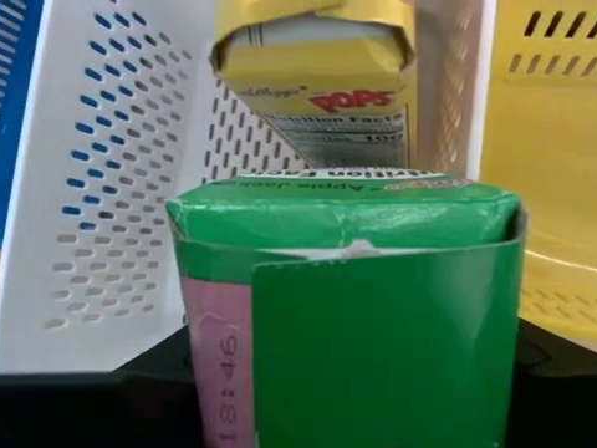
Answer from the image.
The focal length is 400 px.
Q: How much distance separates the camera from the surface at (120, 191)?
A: approx. 0.178 meters
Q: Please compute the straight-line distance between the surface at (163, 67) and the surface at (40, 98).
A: approx. 0.066 meters
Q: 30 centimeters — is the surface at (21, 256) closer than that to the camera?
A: yes
